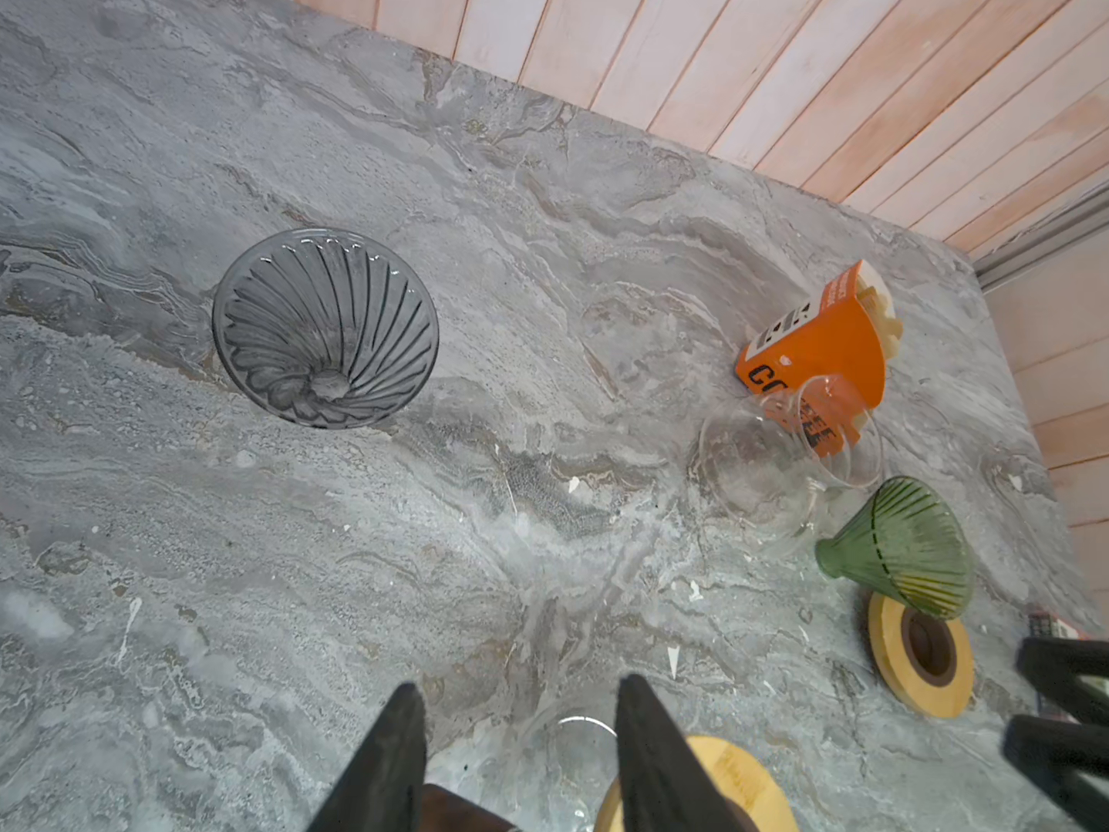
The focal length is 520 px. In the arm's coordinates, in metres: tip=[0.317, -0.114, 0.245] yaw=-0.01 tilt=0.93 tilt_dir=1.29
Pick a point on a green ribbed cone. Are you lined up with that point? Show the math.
Green ribbed cone: pixel (901, 548)
Spot straight below the gripper: (373, 676)
Error right in the picture ≈ 0.397 m
Error up in the picture ≈ 0.082 m
Picture right, in the arm's axes = (cos(yaw), sin(yaw)) = (cos(-0.01), sin(-0.01)) = (1.000, -0.010)
Picture up, in the arm's axes = (-sin(yaw), cos(yaw)) = (0.010, 1.000)
Move = error right × picture right + error up × picture up = 0.397 × (1.000, -0.010) + 0.082 × (0.010, 1.000) = (0.398, 0.078) m
Target = tip + move = (0.317, -0.114) + (0.398, 0.078) = (0.715, -0.036) m
Distance to move = √(0.398² + 0.078²) = 0.406 m
Lined up (within 0.02 m)? 0.406 ≥ 0.02, so no
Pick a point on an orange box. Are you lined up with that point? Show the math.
Orange box: pixel (840, 333)
Spot straight below the gripper: (373, 676)
Error right in the picture ≈ 0.315 m
Error up in the picture ≈ 0.220 m
Picture right, in the arm's axes = (cos(yaw), sin(yaw)) = (cos(-0.01), sin(-0.01)) = (1.000, -0.010)
Picture up, in the arm's axes = (-sin(yaw), cos(yaw)) = (0.010, 1.000)
Move = error right × picture right + error up × picture up = 0.315 × (1.000, -0.010) + 0.220 × (0.010, 1.000) = (0.317, 0.217) m
Target = tip + move = (0.317, -0.114) + (0.317, 0.217) = (0.634, 0.103) m
Distance to move = √(0.317² + 0.217²) = 0.384 m
Lined up (within 0.02 m)? 0.384 ≥ 0.02, so no
